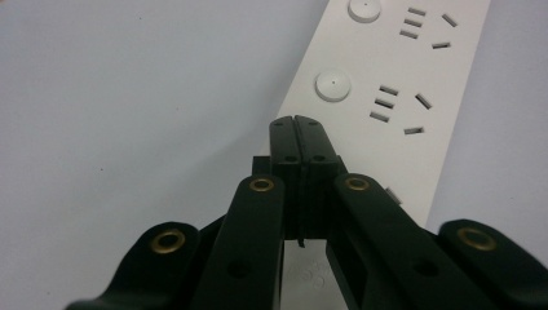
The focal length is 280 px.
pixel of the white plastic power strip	387,97
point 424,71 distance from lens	11.9cm
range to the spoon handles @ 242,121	not found
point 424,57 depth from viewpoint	12.0cm
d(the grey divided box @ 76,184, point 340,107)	grey divided box not found
